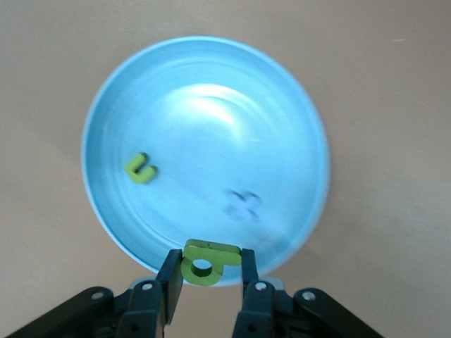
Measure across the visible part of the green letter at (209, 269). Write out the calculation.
Real size ≈ 2.4 cm
Edges: (207, 286), (214, 242)
Apparent size = √((214 − 207)² + (286 − 242)²) = 45 px
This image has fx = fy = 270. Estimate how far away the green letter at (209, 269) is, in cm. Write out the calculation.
Depth = focal length × real size / apparent size = 270 × 2.4 / 45 = 14.4 cm
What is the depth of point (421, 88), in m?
0.20
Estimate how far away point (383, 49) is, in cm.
20.1
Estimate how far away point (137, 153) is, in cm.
24.2
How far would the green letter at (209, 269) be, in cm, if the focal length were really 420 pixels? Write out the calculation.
Depth = focal length × real size / apparent size = 420 × 2.4 / 45 = 22.4 cm
